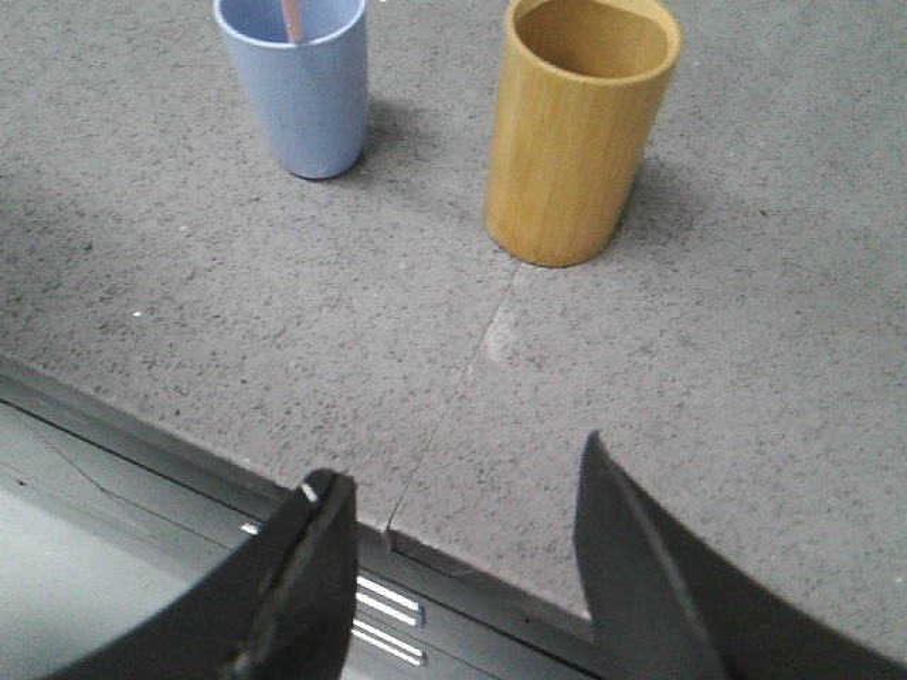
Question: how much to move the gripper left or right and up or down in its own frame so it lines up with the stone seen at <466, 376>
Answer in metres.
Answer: 0.005 m right, 0.085 m down.

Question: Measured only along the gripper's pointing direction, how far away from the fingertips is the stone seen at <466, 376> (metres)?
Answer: 0.238 m.

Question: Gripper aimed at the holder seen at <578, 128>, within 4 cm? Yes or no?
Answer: No.

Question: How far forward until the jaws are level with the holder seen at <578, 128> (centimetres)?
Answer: 23.4 cm.

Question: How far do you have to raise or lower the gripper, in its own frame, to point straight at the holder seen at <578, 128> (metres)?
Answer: 0.042 m up.

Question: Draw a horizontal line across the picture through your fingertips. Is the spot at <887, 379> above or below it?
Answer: Above.

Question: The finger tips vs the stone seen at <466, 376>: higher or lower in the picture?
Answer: Lower.

